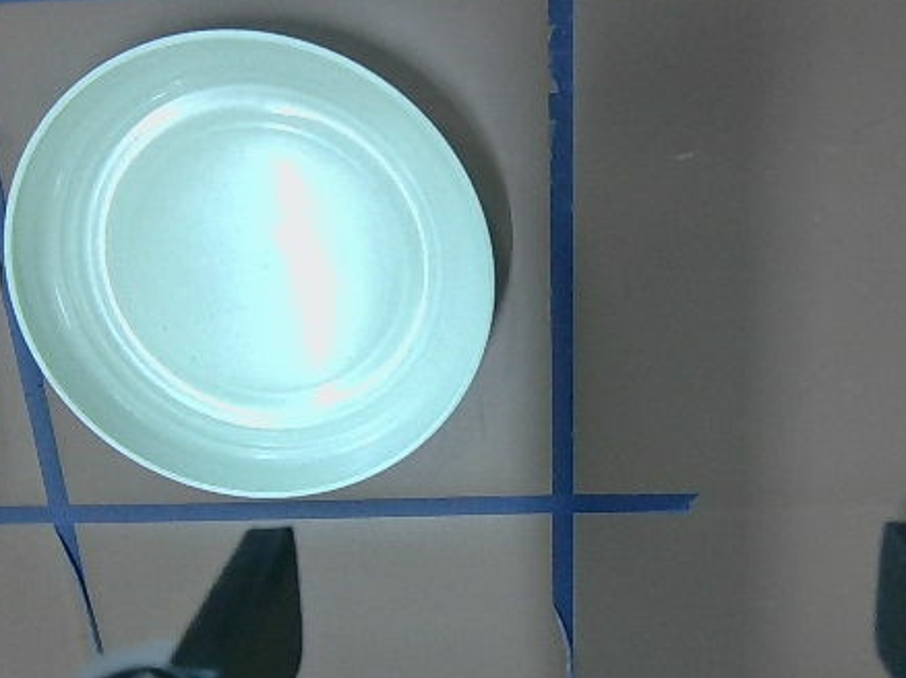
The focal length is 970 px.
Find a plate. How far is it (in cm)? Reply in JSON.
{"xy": [249, 269], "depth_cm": 40.8}
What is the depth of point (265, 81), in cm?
37.4
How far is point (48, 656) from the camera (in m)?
0.48
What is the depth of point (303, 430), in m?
0.43
